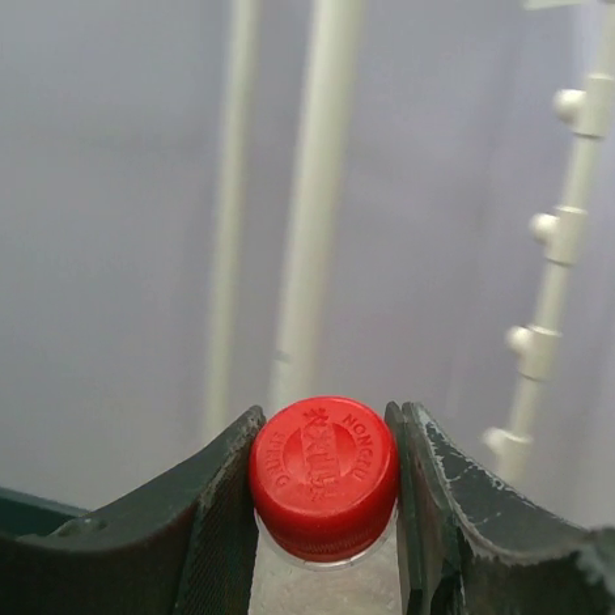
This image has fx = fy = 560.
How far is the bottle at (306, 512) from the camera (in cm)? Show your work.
Actual span ≈ 2.7 cm
Opposite edges: (257, 512), (393, 512)
Apparent span = 393 - 257 = 136 px
Distance from the camera = focal length * actual span / apparent span = 560 * 2.7 / 136 = 11.1 cm
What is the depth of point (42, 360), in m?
0.677
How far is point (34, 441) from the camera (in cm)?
70.2
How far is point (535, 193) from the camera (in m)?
0.966
